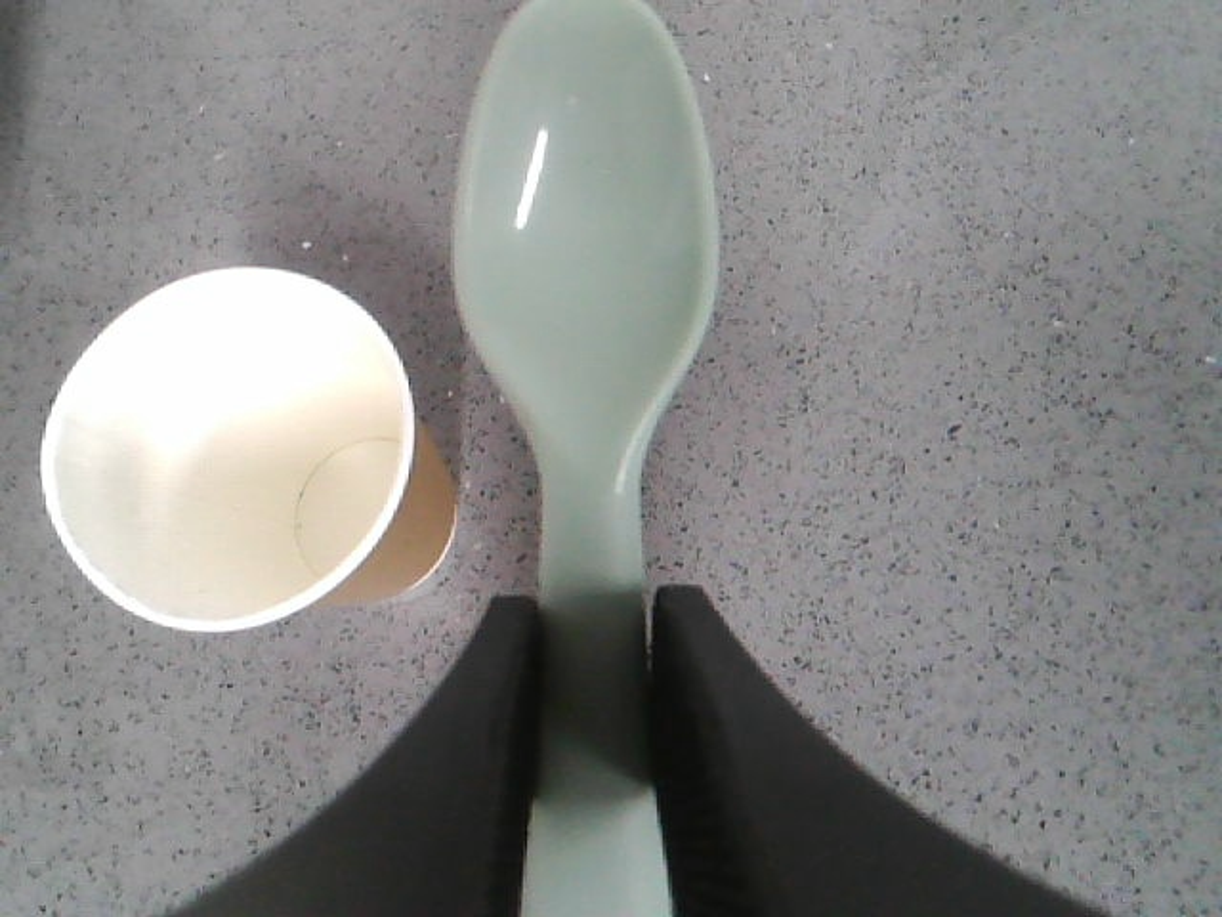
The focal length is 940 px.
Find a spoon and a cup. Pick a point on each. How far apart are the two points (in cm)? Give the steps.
Spoon: pixel (587, 209), depth ≈ 14.4 cm
Cup: pixel (243, 472), depth ≈ 31.0 cm
Difference in the image plane ≈ 12.4 cm
Depth difference = 31.0 - 14.4 = 16.6 cm
Straight-line distance = √(difference in the image plane² + depth difference²) = √(12.4² + 16.6²) = 20.7 cm
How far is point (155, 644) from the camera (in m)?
0.347
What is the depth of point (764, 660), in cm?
33.0
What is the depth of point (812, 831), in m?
0.068
